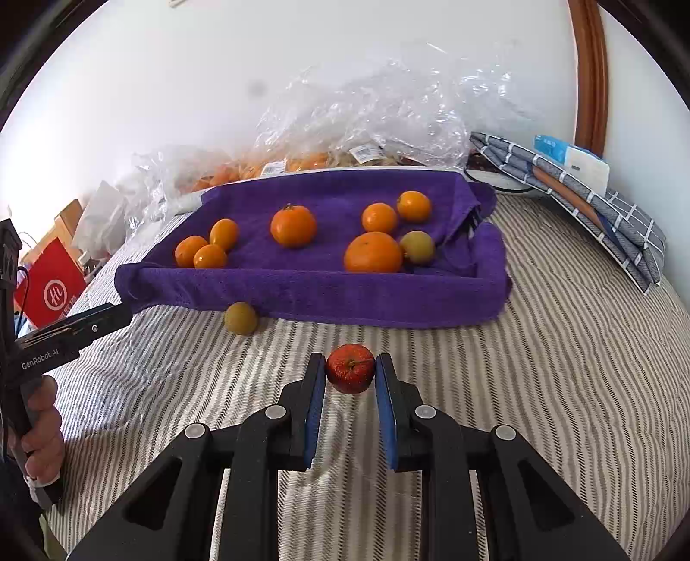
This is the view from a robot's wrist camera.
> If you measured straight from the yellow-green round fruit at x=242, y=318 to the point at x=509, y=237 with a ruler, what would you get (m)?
0.258
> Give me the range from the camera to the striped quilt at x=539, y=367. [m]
0.131
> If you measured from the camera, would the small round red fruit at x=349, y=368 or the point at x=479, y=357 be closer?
small round red fruit at x=349, y=368
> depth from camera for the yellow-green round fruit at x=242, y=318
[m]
0.173
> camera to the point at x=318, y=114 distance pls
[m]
0.393
